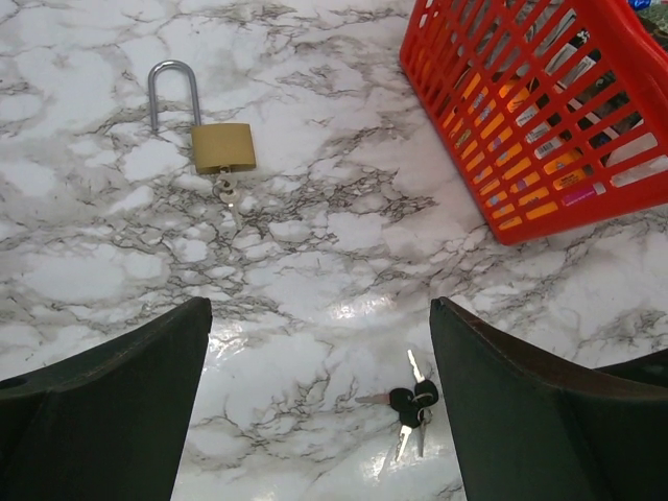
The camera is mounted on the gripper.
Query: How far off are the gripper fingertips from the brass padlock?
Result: 29.0 cm
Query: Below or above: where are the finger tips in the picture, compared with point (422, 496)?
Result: above
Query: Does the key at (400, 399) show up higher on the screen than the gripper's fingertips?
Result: no
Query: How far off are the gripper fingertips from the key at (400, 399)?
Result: 25.9 cm
